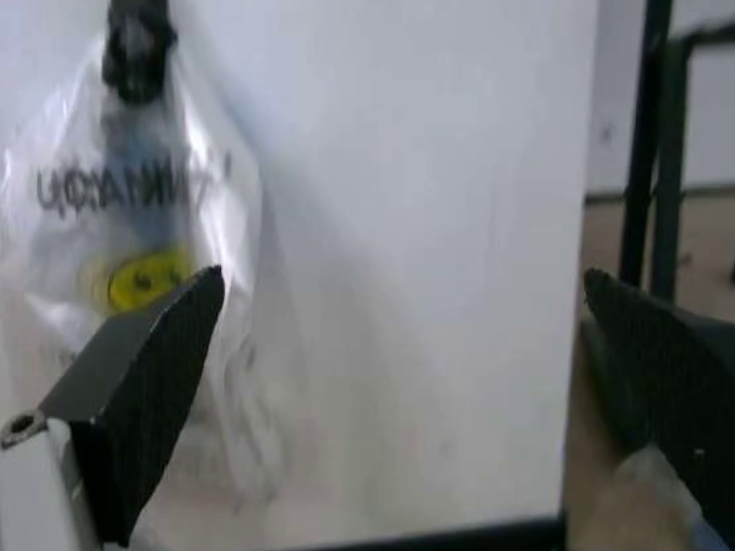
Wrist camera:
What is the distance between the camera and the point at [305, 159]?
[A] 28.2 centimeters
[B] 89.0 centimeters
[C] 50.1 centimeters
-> C
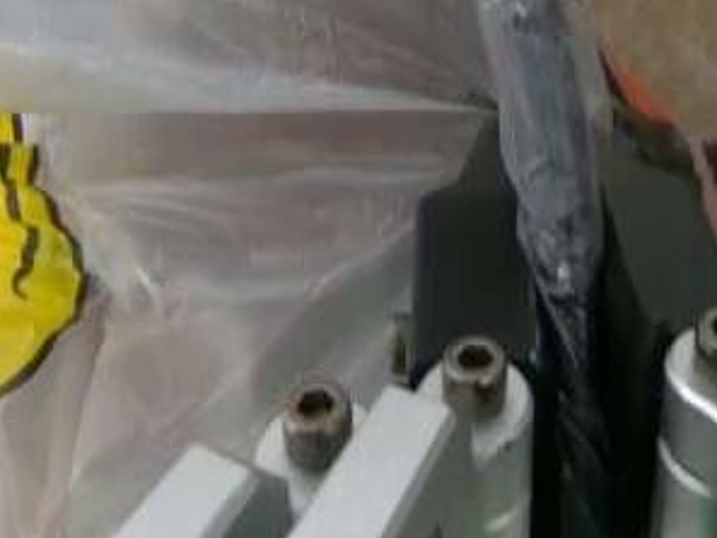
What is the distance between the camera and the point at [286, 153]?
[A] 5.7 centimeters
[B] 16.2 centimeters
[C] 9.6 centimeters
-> B
